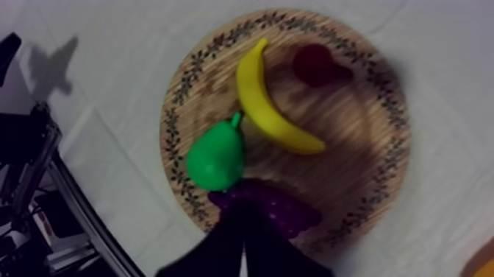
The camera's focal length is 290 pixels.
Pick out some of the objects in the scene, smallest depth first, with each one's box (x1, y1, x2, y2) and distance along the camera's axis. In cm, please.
- purple grape bunch: [208, 179, 322, 239]; 28.6 cm
- round wooden board: [160, 9, 409, 259]; 30.9 cm
- yellow banana: [236, 38, 326, 155]; 31.1 cm

